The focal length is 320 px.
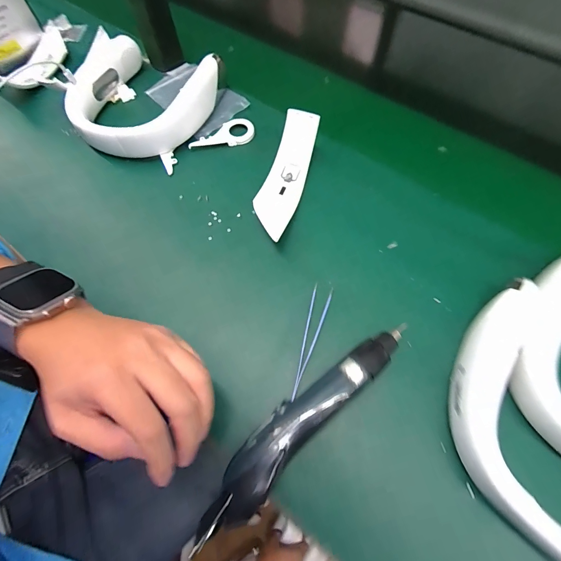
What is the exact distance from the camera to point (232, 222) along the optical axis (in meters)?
0.40

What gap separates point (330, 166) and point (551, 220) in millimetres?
267

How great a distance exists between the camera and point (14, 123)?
48.4 cm

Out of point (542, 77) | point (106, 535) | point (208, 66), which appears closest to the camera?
point (106, 535)

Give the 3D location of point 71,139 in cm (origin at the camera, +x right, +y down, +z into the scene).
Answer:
(-31.1, -20.9, 47.1)

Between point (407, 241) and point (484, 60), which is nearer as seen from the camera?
point (407, 241)

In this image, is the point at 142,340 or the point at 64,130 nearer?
the point at 142,340

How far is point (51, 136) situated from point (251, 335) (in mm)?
440

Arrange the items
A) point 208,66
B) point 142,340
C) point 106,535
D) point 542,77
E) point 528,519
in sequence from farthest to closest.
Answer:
1. point 542,77
2. point 208,66
3. point 106,535
4. point 528,519
5. point 142,340

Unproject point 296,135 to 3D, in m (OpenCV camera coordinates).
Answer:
(0.021, -0.189, 0.414)

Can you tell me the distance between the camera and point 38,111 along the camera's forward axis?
19.37 inches

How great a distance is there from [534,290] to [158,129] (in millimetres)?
458

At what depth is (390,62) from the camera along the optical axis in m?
1.18

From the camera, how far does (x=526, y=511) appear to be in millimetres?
239

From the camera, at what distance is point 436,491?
0.901 ft

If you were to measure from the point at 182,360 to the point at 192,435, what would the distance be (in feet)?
0.17

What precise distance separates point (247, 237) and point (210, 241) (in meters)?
0.05

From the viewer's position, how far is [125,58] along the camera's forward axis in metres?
0.50

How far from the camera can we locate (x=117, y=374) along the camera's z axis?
0.633ft

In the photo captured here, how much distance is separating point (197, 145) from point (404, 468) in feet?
1.50

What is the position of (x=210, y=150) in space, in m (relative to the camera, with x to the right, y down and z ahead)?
(-0.099, -0.184, 0.449)

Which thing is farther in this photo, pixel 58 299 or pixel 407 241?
pixel 407 241

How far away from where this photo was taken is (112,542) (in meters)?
0.39
